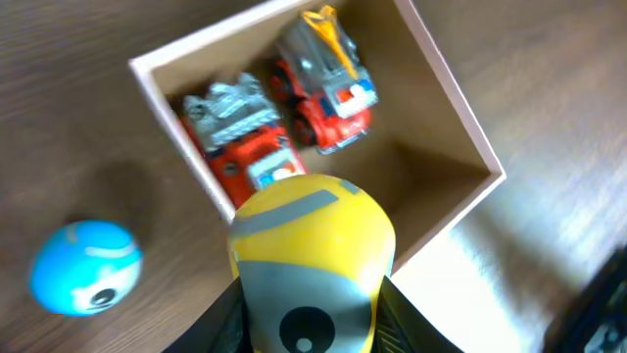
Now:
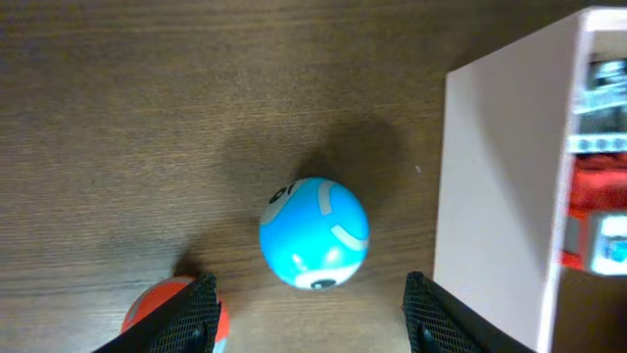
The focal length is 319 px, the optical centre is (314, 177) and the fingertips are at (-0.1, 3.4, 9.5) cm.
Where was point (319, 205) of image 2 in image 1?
[71, 242]
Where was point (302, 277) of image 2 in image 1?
[79, 301]
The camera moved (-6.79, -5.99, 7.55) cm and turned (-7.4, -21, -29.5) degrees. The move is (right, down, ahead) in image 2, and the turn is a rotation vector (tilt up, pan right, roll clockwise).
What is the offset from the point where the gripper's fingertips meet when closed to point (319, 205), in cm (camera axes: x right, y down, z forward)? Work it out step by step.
Same point in image 1: (71, 242)
Lens distortion: small
Corrected for the turn = (71, 242) rotated by (7.4, 21, 29.5) degrees = (226, 115)
Shift in x = 226 − 319 = -93 px
Pixels from centre = 226 − 314 = -88 px
Depth = (focal length × move right − pixels from centre × move ahead) / shift = (319 × (-6.79) − (-88) × 7.55) / (-93) = (-2166.01 − (-664.4)) / (-93) = -1501.61 / (-93) = 16.1 cm
Right of the camera = (x − centre x) × depth / focal length = (319 − 314) × 16.1 / 319 = 0.3 cm
Down from the camera = (y − centre y) × depth / focal length = (205 − 177) × 16.1 / 319 = 1.4 cm
Offset = (right, down, depth) − fingertips = (0.3, 1.4, 16.1) − (-0.1, 3.4, 9.5) = (0.4, -2.0, 6.6) cm
Between the fingers? no
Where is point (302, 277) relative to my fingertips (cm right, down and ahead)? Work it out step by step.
Same point in image 1: (79, 301)
Lens distortion: small
Corrected for the turn = (79, 301) rotated by (7.4, 21, 29.5) degrees = (211, 161)
Shift in y = 161 − 277 = -116 px
Pixels from centre = 161 − 177 = -16 px
Depth = (focal length × move down − pixels from centre × move ahead) / shift = (319 × (-5.99) − (-16) × 7.55) / (-116) = (-1910.81 − (-120.8)) / (-116) = -1790.01 / (-116) = 15.4 cm
Right of the camera = (x − centre x) × depth / focal length = (302 − 314) × 15.4 / 319 = -0.6 cm
Down from the camera = (y − centre y) × depth / focal length = (277 − 177) × 15.4 / 319 = 4.8 cm
Offset = (right, down, depth) − fingertips = (-0.6, 4.8, 15.4) − (-0.1, 3.4, 9.5) = (-0.5, 1.4, 5.9) cm
Between the fingers? no
